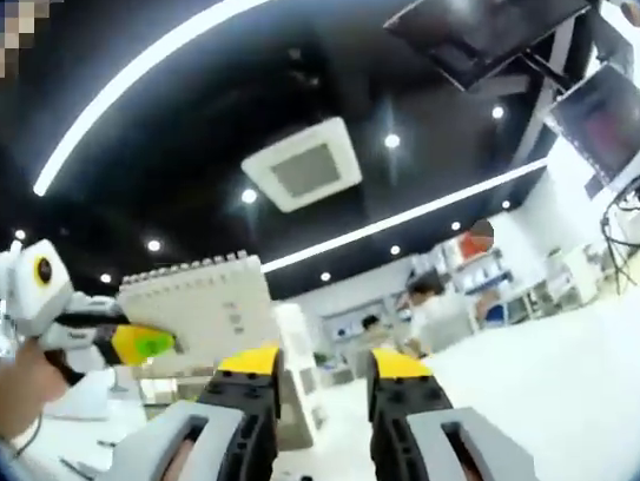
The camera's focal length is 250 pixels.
The depth at the spot at pixel (501, 258) is 432 centimetres.
The estimated depth of the spot at pixel (393, 358) from the camera is 9 centimetres.
Out of the spot at pixel (539, 224) and the spot at pixel (113, 231), closest to the camera is the spot at pixel (113, 231).
The camera is separated from the spot at pixel (388, 221) by 372 centimetres.
When the spot at pixel (299, 186) and the spot at pixel (371, 301) are compared by camera distance, the farther is the spot at pixel (371, 301).
A straight line from the spot at pixel (113, 231) to the spot at pixel (371, 301) would be 487 centimetres long.
